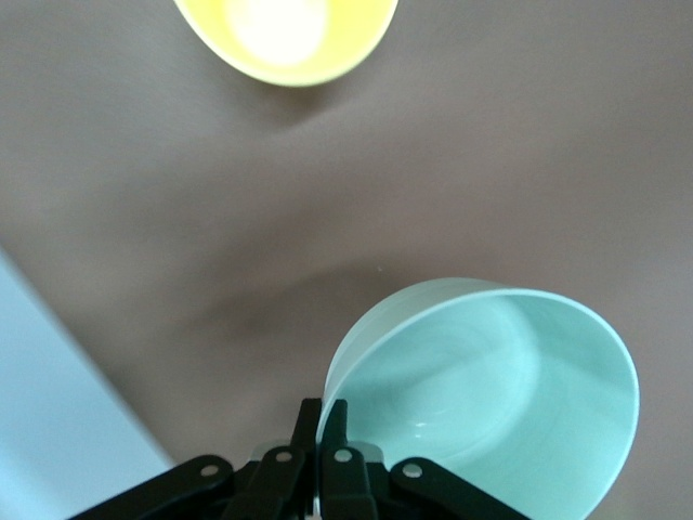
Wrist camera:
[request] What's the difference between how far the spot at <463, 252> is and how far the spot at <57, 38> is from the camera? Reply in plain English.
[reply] Roughly 0.085 meters farther from the camera.
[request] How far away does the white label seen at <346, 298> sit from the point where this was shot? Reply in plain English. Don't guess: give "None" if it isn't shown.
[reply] None
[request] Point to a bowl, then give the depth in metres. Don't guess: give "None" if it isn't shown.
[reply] <487, 402>, 0.198 meters
